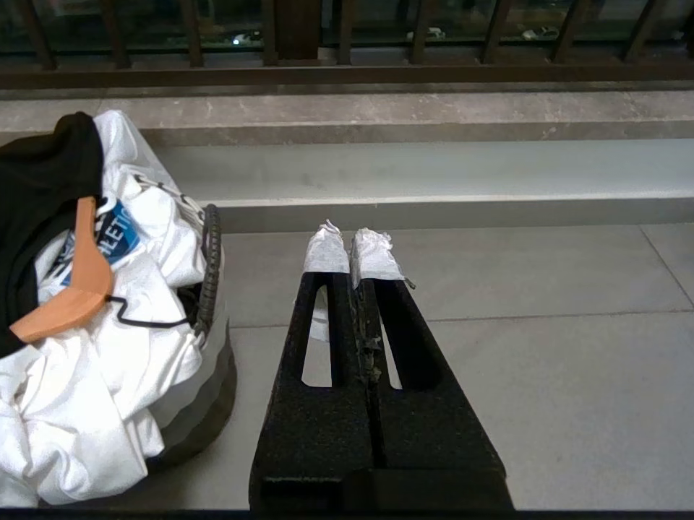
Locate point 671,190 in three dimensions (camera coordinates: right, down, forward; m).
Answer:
(0.661, -0.143, 1.010)

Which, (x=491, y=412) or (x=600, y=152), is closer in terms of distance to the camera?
(x=491, y=412)

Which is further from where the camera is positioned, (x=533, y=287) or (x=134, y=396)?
(x=533, y=287)

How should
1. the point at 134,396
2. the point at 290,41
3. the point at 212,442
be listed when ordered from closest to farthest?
1. the point at 134,396
2. the point at 212,442
3. the point at 290,41

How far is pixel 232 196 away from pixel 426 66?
0.432 meters

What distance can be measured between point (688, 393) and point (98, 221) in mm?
934

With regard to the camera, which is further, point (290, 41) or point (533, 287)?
point (533, 287)

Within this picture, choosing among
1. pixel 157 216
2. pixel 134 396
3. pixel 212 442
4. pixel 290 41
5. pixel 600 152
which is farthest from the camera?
pixel 600 152

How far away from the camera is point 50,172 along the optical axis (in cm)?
51.9

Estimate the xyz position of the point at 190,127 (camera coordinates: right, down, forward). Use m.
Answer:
(-0.263, -0.224, 0.770)

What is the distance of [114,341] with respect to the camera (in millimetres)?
401

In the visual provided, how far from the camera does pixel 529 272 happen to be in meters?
0.956

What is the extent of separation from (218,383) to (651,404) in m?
0.694

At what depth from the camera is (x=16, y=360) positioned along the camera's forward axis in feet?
1.318

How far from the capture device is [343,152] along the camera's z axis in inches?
34.37

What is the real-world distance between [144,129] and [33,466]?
22.76 inches

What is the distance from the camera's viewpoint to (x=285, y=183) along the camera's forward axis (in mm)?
915

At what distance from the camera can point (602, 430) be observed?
2.485 ft

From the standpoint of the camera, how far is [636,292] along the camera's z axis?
3.089 ft

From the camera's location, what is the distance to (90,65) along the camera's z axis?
76.9 cm

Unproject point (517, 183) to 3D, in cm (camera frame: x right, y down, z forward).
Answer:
(33.8, -15.4, 96.2)

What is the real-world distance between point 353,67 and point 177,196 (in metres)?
0.416

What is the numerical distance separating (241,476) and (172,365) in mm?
361
